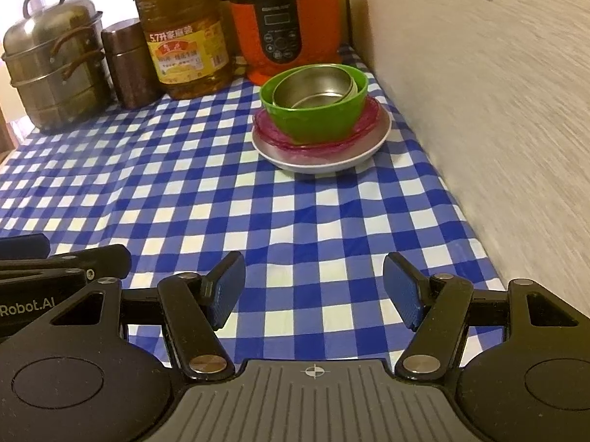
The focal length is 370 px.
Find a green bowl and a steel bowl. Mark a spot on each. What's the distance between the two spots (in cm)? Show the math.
Green bowl: at (324, 124), depth ≈ 45.5 cm
Steel bowl: at (321, 84), depth ≈ 52.8 cm
Difference in the image plane ≈ 6.9 cm
Depth difference = 52.8 − 45.5 = 7.3 cm
Total distance = √(difference in the image plane² + depth difference²) = √(6.9² + 7.3²) = 10.0 cm
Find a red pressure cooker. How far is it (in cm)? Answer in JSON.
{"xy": [284, 1], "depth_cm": 59.2}
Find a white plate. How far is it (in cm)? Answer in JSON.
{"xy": [270, 152], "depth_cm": 48.2}
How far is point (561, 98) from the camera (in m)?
0.214
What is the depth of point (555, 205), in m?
0.238
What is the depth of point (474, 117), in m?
0.354
